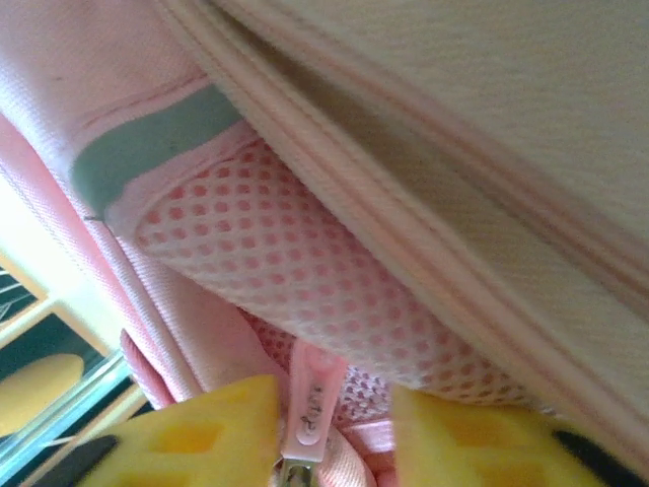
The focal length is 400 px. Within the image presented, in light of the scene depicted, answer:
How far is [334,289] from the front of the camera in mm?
71

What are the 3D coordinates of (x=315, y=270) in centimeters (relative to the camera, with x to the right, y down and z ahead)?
(-0.1, 0.4, 7.1)

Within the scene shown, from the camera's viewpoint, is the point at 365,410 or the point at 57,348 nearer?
the point at 365,410

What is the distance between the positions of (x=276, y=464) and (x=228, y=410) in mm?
26

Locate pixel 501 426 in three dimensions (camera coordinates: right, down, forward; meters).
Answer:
(0.029, 0.029, 0.065)

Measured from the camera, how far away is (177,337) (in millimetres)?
92

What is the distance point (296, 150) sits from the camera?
0.206 feet

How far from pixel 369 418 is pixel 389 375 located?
0.03 m

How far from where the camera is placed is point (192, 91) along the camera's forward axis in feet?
0.24

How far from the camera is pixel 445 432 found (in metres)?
0.06

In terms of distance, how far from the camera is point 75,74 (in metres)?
0.08

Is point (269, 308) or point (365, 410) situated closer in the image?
point (269, 308)

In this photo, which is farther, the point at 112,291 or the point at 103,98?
the point at 112,291

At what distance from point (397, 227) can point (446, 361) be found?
0.089 feet

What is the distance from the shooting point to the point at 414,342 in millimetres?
70

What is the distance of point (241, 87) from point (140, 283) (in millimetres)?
50

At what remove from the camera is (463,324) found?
60mm
